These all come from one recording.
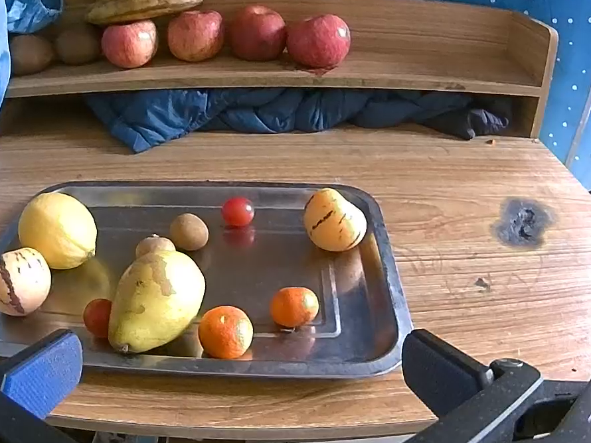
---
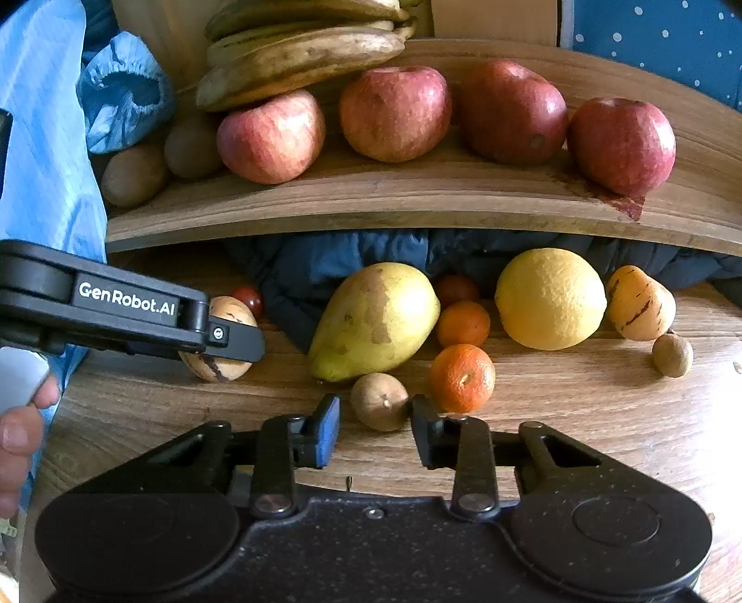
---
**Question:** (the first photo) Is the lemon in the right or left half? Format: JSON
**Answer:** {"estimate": "left"}

